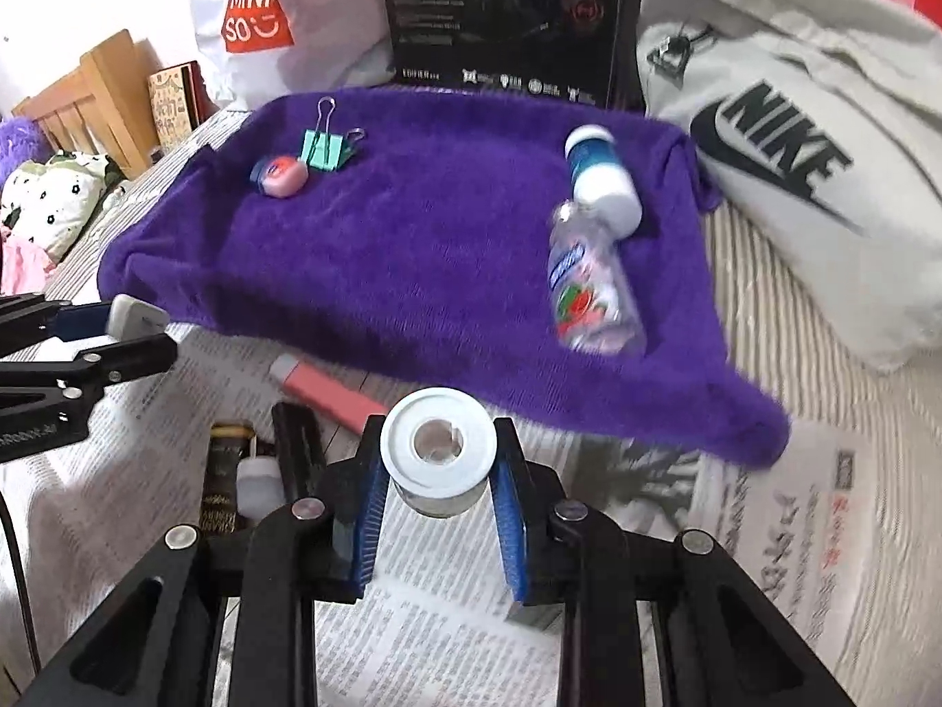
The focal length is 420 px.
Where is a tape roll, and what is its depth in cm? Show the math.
Pixel: (437, 435)
Endpoints: (381, 432), (489, 469)
Apparent size = √((489 − 381)² + (469 − 432)²) = 114 px
True size ≈ 2.7 cm
Depth = focal length × true size ÷ apparent size = 420 × 2.7 ÷ 114 = 9.9 cm
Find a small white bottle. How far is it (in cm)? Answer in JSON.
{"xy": [601, 178], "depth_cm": 21.0}
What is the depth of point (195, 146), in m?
0.373
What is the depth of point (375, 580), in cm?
14.2
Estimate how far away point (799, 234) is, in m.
0.183
